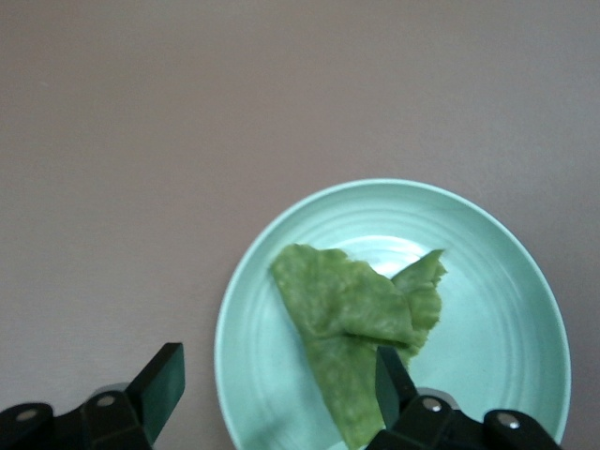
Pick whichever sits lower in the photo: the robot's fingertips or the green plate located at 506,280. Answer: the robot's fingertips
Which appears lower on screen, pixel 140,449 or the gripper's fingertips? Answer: pixel 140,449
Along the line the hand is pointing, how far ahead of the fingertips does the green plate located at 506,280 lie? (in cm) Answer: around 6.1 cm
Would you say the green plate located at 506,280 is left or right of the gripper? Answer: right
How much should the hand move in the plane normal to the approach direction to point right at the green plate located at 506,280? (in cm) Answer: 13.6 cm to the right; 2.5 cm up
